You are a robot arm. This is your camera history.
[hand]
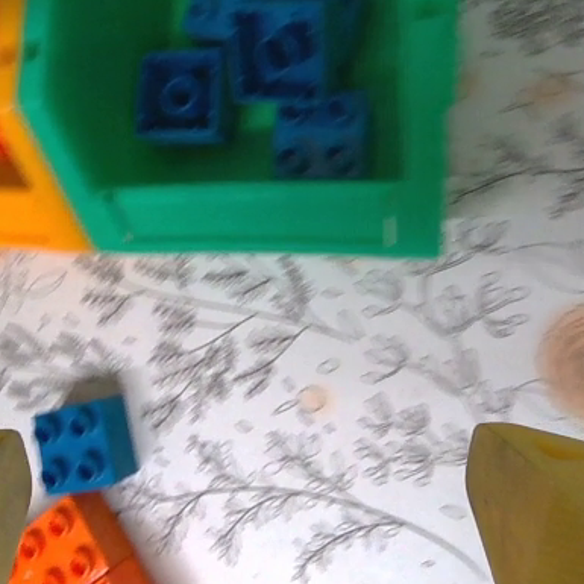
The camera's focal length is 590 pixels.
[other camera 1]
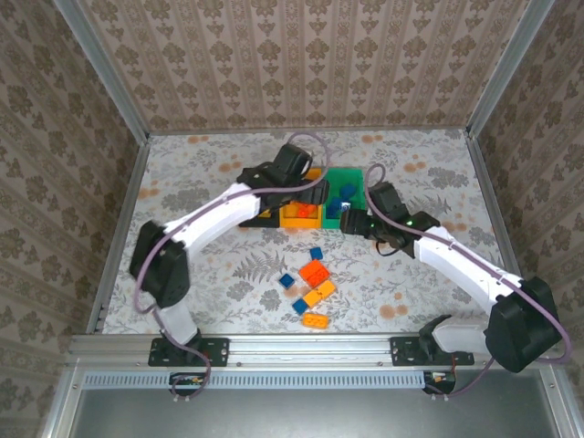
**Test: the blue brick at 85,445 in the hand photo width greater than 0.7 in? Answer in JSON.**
{"estimate": true}

